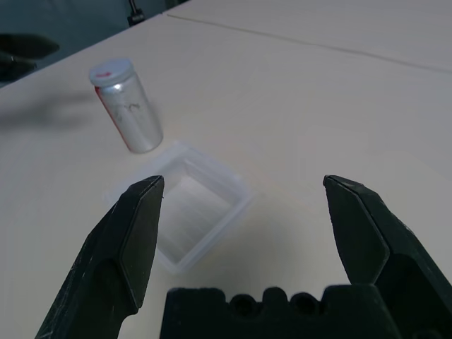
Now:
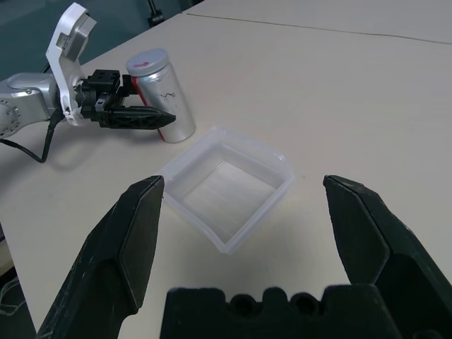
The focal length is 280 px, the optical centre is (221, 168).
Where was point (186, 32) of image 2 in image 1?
[163, 36]
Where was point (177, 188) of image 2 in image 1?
hidden
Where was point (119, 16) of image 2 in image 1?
[98, 12]
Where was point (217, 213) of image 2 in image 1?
[174, 229]
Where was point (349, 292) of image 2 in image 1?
on the gripper
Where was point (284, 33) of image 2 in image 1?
[259, 44]
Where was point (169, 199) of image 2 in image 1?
hidden
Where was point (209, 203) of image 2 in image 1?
[167, 219]
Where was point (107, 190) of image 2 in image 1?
[66, 200]
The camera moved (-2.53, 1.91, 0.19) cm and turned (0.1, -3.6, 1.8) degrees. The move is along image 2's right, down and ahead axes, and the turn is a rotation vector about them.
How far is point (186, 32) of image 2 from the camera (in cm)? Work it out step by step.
In image 1: (163, 36)
Lens distortion: small
Without the rotation = (163, 36) rotated by (-0.1, 3.6, -1.8) degrees = (177, 40)
Parallax in x = 177 − 186 = -9 px, too small to triangulate
Depth ≈ 76.3 cm
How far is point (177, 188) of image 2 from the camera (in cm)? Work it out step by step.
In image 1: hidden, so can't triangulate
Depth ≈ 33.3 cm
